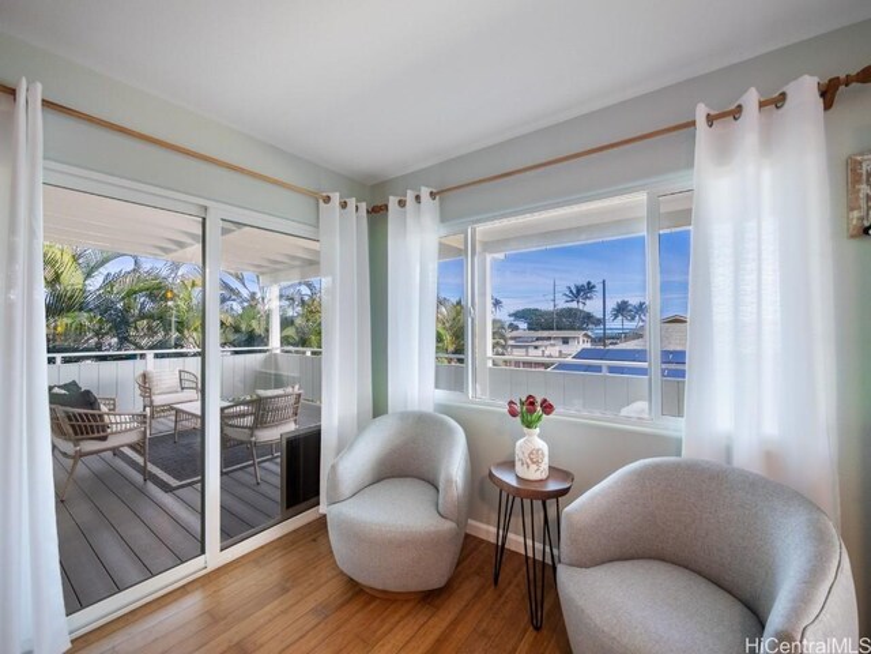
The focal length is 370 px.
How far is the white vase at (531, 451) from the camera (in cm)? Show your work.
Edges: (532, 428), (532, 481)
Actual size ≈ 26.5 cm
Size in the image = 481 − 428 = 53 px
Distance = focal length × actual size ÷ size in the image = 370 × 26.5 ÷ 53 = 185.0 cm
